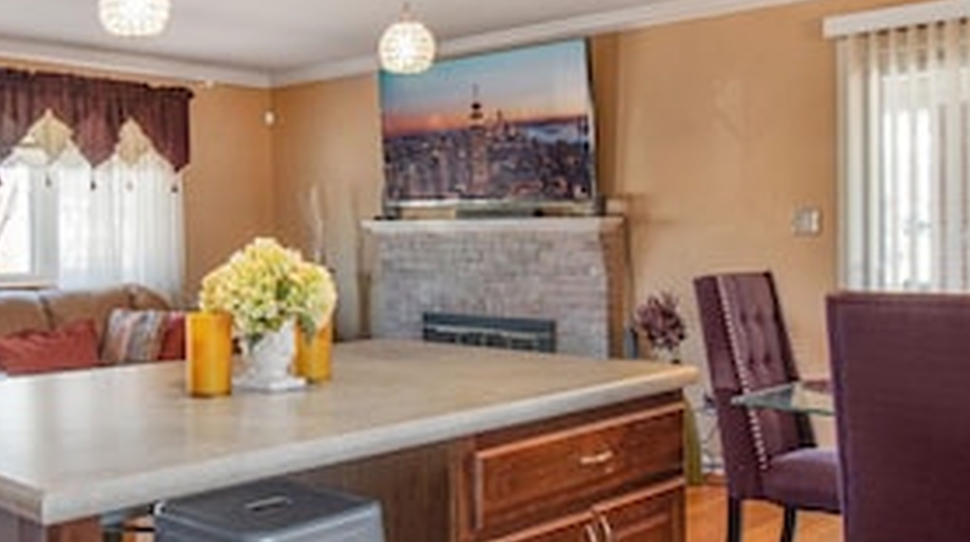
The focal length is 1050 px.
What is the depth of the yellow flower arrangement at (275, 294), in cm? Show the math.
Endpoints: (197, 294), (337, 294)
Actual span ≈ 27.5 cm
Span in the image = 337 - 197 = 140 px
Depth = focal length × actual span / span in the image = 1050 × 27.5 / 140 = 206.2 cm
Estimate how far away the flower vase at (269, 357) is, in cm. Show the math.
Endpoints: (233, 382), (305, 382)
Actual span ≈ 14.4 cm
Span in the image = 305 - 233 = 72 px
Depth = focal length × actual span / span in the image = 1050 × 14.4 / 72 = 210.0 cm
